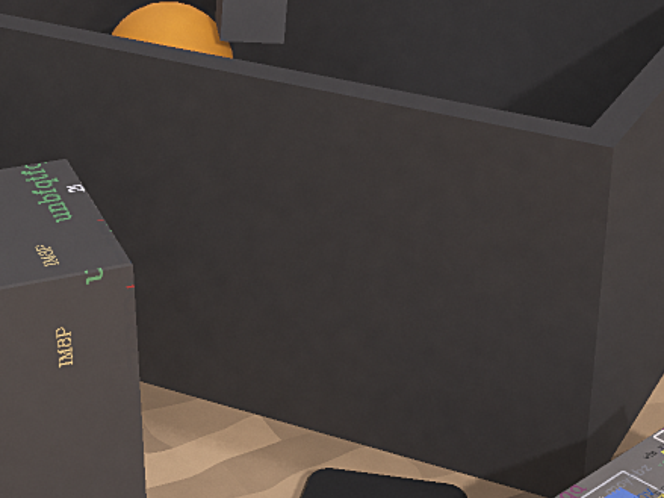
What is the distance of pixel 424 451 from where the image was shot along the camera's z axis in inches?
30.72

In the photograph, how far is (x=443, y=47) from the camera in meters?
0.972

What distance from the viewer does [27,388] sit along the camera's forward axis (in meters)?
0.608

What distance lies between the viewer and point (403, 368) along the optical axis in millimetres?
765

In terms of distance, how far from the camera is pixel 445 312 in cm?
74.2

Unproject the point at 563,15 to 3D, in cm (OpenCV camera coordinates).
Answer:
(12.2, -12.3, 93.2)

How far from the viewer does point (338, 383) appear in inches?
30.94

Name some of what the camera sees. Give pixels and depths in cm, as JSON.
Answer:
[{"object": "cube", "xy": [251, 2], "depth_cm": 90.5}]

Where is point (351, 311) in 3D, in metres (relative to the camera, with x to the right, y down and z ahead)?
(0.009, 0.027, 0.765)

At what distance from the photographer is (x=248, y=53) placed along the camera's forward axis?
103.2 centimetres

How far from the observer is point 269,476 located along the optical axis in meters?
0.773
